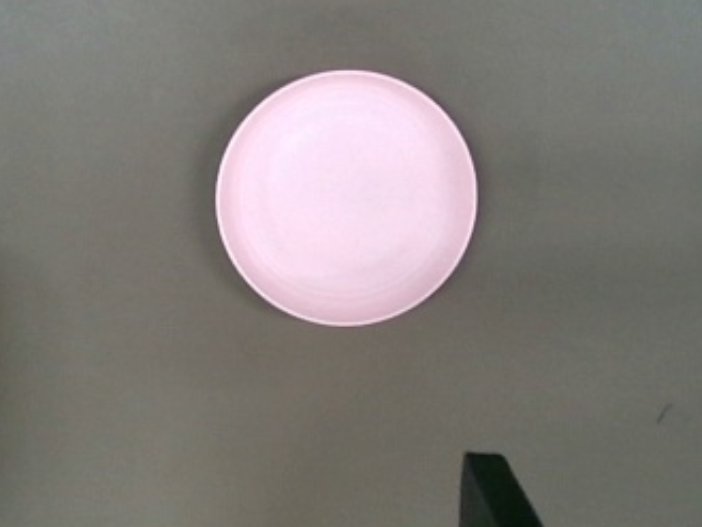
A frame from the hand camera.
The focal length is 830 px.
1. What distance is there between the point at x=570, y=50 and the pink plate at pixel x=346, y=197? (in cm) A rough figure will do. Spell it out.
Twenty-one centimetres
